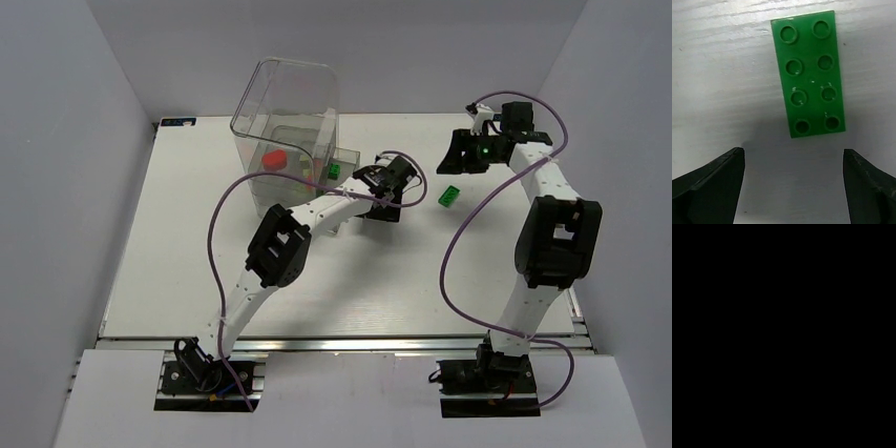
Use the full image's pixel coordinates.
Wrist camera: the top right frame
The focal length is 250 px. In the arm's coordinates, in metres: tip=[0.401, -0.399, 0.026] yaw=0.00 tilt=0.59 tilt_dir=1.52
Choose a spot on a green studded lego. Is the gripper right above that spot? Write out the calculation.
Green studded lego: at (807, 73)
Spot straight below the gripper: (792, 150)
Offset right in the picture ≈ 0.009 m
Offset up in the picture ≈ 0.048 m
Picture right, in the arm's axes = (cos(yaw), sin(yaw)) = (cos(0.00), sin(0.00)) = (1.000, 0.000)
Picture up, in the arm's axes = (-sin(yaw), cos(yaw)) = (0.000, 1.000)
Move = offset right × picture right + offset up × picture up = 0.009 × (1.000, 0.000) + 0.048 × (0.000, 1.000) = (0.009, 0.048) m
Goal = tip + move = (0.401, -0.399) + (0.009, 0.048) = (0.410, -0.351) m
Distance to move = √(0.009² + 0.048²) = 0.049 m
Lined up (within 0.02 m)? 0.049 ≥ 0.02, so no
